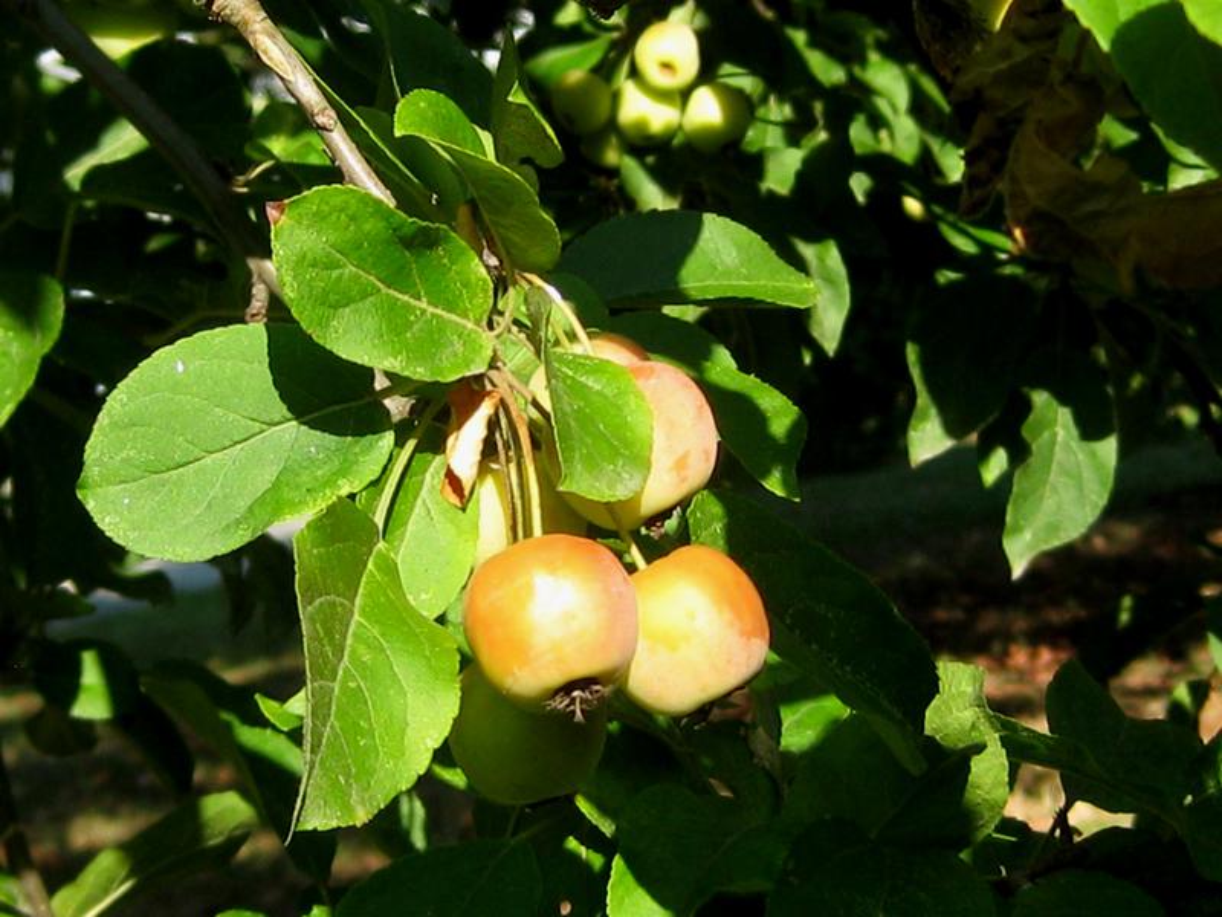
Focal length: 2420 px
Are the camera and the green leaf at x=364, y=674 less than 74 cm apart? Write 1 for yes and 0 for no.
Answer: 1
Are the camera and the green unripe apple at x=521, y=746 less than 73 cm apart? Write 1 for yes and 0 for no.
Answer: 1
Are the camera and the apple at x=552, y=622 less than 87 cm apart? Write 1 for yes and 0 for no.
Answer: 1
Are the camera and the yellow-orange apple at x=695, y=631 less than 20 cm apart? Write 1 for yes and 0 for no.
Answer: 0
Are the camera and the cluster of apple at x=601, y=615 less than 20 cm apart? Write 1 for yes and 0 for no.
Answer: 0
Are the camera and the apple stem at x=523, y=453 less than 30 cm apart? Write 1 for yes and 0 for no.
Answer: 0
